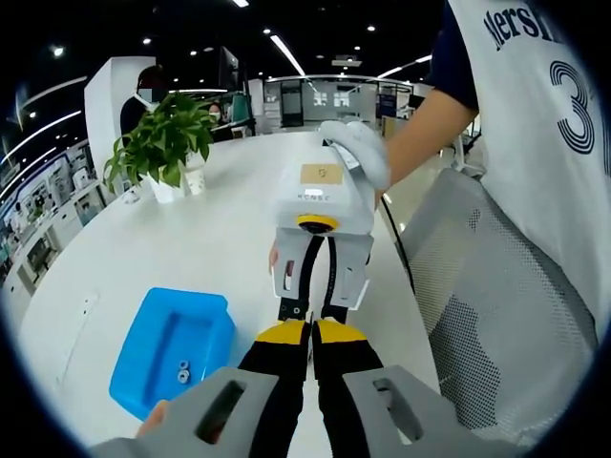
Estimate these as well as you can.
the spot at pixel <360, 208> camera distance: 12 centimetres.
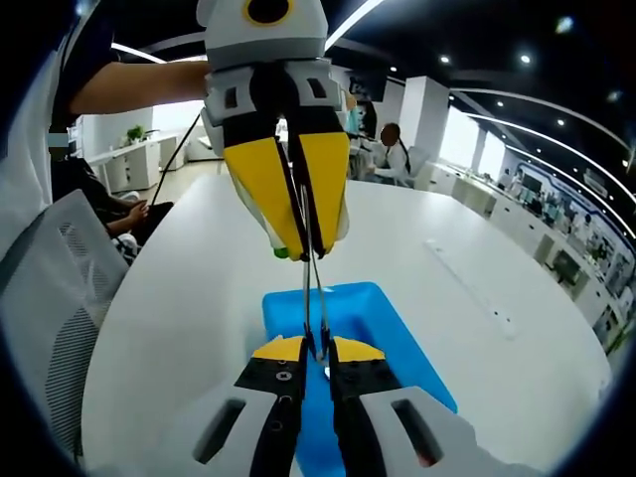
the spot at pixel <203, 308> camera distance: 21 centimetres.
